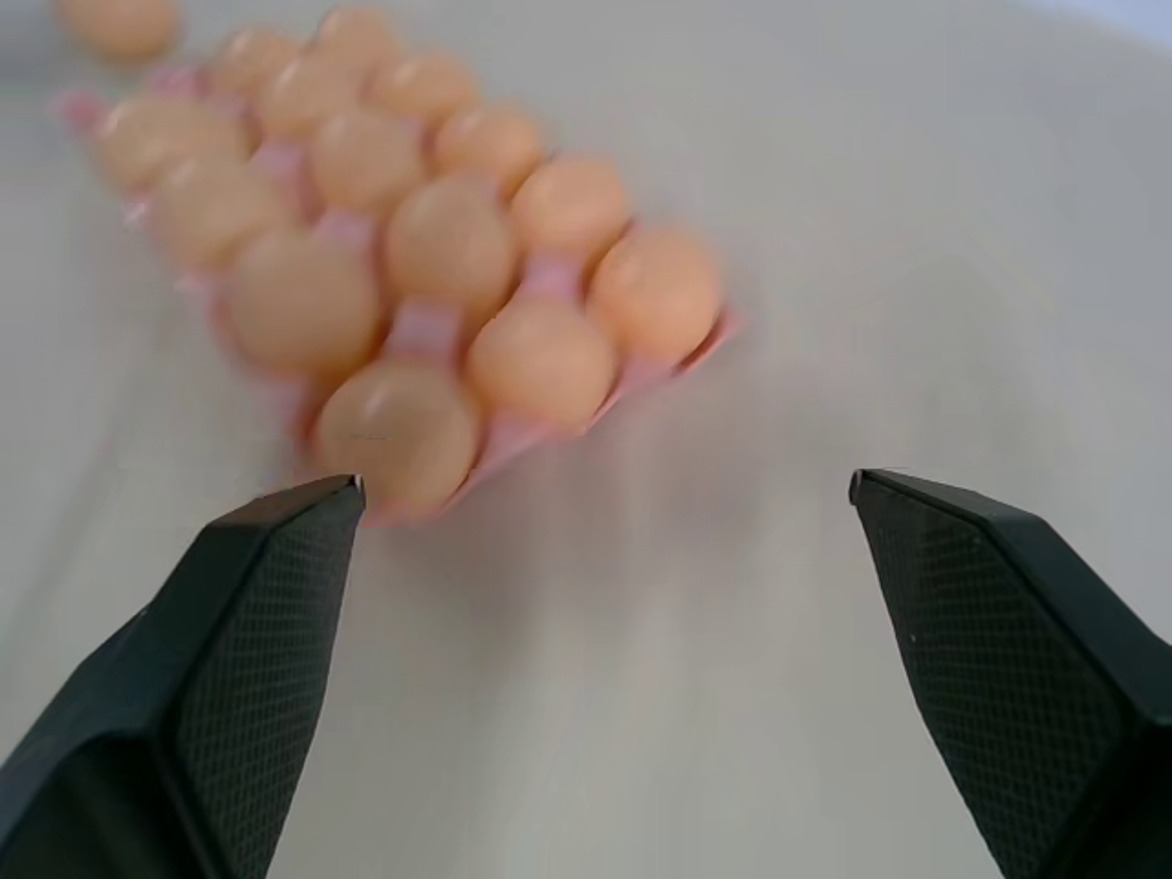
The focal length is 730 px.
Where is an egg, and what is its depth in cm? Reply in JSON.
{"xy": [656, 282], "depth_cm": 19.8}
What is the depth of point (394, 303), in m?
0.202
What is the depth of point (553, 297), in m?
0.197
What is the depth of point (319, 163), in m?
0.224
